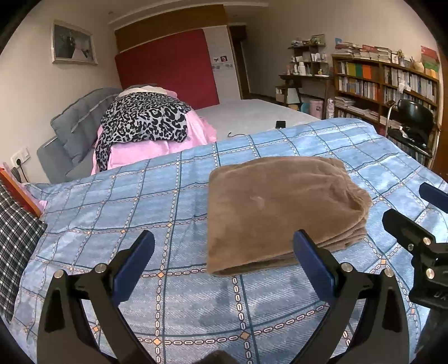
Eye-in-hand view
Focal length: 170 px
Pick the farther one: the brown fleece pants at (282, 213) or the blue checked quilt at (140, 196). the blue checked quilt
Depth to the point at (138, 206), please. approximately 0.45m
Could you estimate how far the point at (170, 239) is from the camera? approximately 0.34m
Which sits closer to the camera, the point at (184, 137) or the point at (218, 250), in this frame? the point at (218, 250)
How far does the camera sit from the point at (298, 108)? approximately 2.92m
